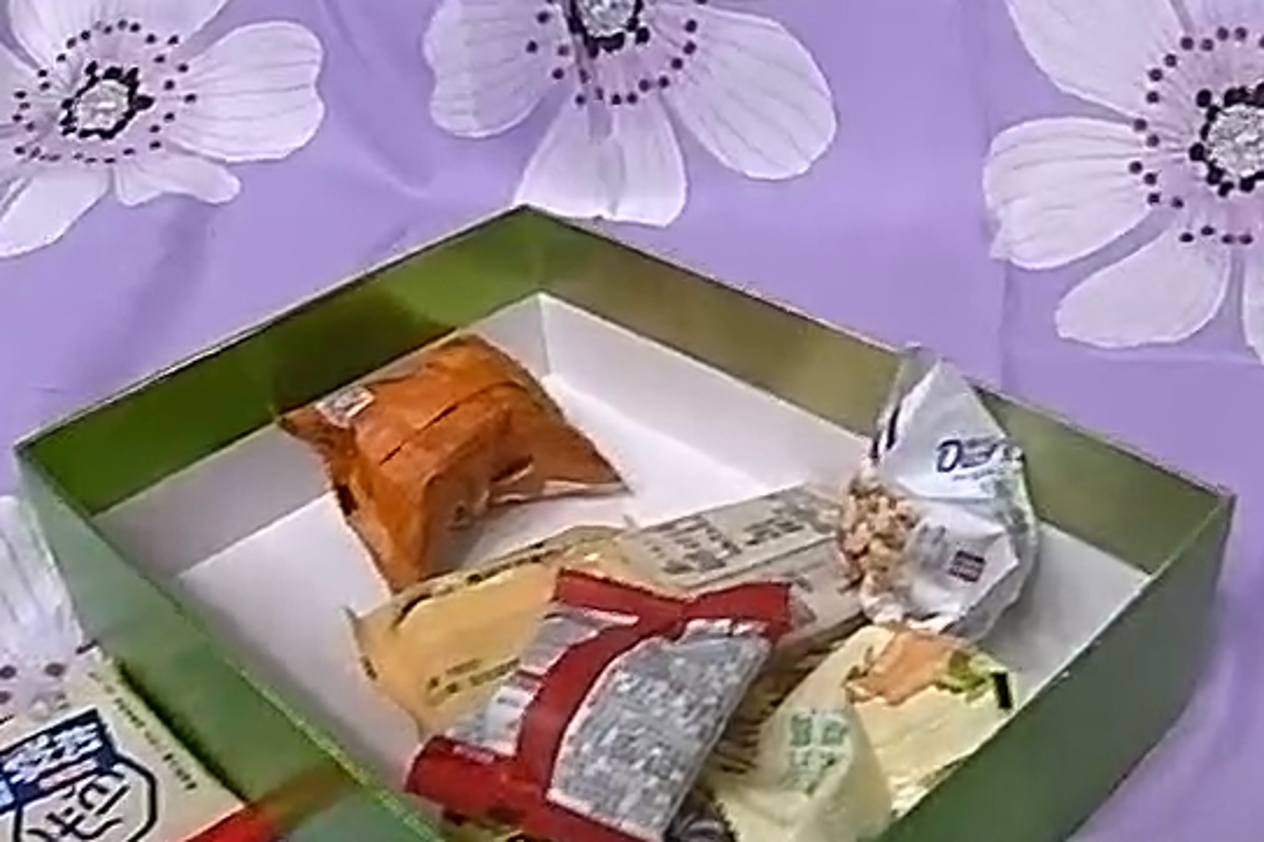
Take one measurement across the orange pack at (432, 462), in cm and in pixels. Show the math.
Real size ≈ 7.3 cm
Endpoints: (340, 508), (555, 402)
Size in the image = √((555 - 340)² + (508 - 402)²) = 240 px
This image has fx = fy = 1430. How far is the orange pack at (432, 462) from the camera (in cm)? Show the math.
Distance from the camera = focal length · real size / size in the image = 1430 · 7.3 / 240 = 43.5 cm
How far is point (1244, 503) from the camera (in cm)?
40.0
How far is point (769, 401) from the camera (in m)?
0.430
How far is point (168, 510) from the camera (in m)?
0.446
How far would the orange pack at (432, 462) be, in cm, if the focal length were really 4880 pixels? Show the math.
Distance from the camera = focal length · real size / size in the image = 4880 · 7.3 / 240 = 148.4 cm
